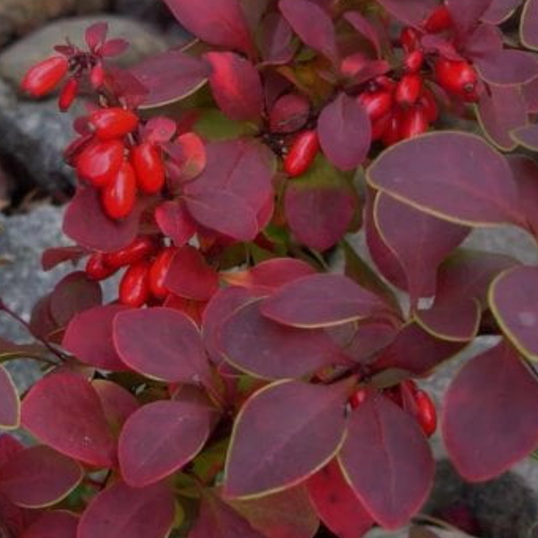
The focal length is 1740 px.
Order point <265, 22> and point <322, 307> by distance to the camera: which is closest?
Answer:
point <322, 307>
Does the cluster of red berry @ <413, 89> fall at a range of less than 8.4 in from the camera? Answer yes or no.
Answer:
no
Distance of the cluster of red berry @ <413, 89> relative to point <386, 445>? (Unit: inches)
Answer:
approximately 4.0 in
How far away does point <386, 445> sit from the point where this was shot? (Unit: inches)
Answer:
approximately 13.1 in
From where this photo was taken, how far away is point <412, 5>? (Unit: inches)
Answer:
approximately 16.8 in
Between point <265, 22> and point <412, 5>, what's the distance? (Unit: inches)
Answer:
approximately 1.5 in
